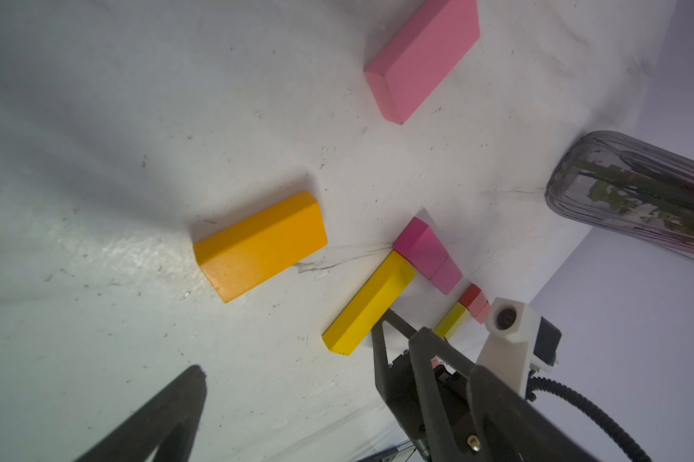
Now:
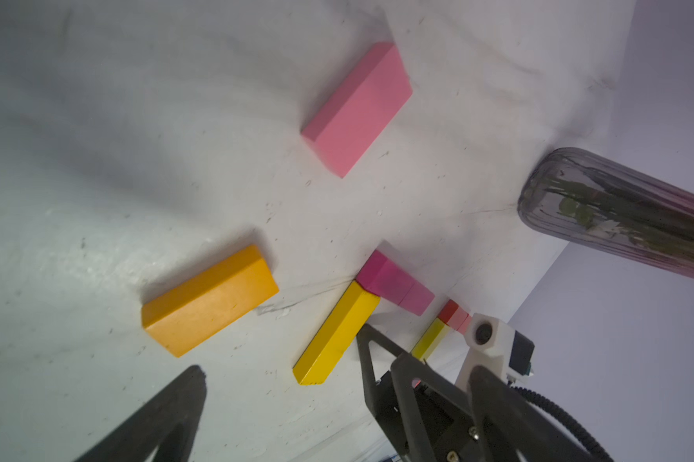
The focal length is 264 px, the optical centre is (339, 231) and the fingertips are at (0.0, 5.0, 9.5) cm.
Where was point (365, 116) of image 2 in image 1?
[433, 56]
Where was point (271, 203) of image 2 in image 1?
[326, 147]
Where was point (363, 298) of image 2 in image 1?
[401, 267]
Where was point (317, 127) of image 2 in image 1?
[385, 62]
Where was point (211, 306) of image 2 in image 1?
[260, 252]
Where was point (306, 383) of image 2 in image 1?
[335, 351]
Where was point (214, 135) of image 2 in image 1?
[282, 58]
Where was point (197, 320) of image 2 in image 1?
[246, 265]
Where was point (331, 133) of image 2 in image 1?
[398, 71]
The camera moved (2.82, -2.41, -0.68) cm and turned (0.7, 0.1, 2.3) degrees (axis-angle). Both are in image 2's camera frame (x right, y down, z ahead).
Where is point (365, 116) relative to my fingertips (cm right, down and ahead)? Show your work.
Same point in image 1: (433, 56)
Lens distortion: small
Without the rotation = (433, 56) rotated by (-0.7, -0.1, -2.3) degrees = (425, 57)
Shift in x = 425 - 365 = 60 px
Pixels from centre = 425 - 339 = 86 px
Depth = (focal length · move right - pixels from centre · move ahead) / shift = (264 · 2.82 - 86 · (-0.68)) / 60 = (744.48 - (-58.48)) / 60 = 802.96 / 60 = 13.4 cm
Right of the camera ≈ 1.3 cm
Down from the camera ≈ -5.5 cm
Offset = (right, down, depth) - fingertips = (1.3, -5.5, 13.4) - (0.0, 5.0, 9.5) = (1.3, -10.5, 3.9) cm
If I closed now, would that point be between the fingertips? no
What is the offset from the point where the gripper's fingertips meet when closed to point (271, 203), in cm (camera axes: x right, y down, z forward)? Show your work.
Same point in image 1: (326, 147)
Lens distortion: small
Without the rotation = (326, 147) rotated by (-0.7, -0.1, -2.3) degrees = (322, 151)
Shift in y = 151 - 203 = -52 px
Pixels from centre = 151 - 231 = -80 px
Depth = (focal length · move down - pixels from centre · move ahead) / shift = (264 · (-2.41) - (-80) · (-0.68)) / (-52) = (-636.24 - 54.4) / (-52) = -690.64 / (-52) = 13.3 cm
Right of the camera = (x - centre x) · depth / focal length = (271 - 339) · 13.3 / 264 = -3.4 cm
Down from the camera = (y - centre y) · depth / focal length = (203 - 231) · 13.3 / 264 = -1.4 cm
Offset = (right, down, depth) - fingertips = (-3.4, -1.4, 13.3) - (0.0, 5.0, 9.5) = (-3.4, -6.4, 3.8) cm
If I closed now, would that point be between the fingertips? no
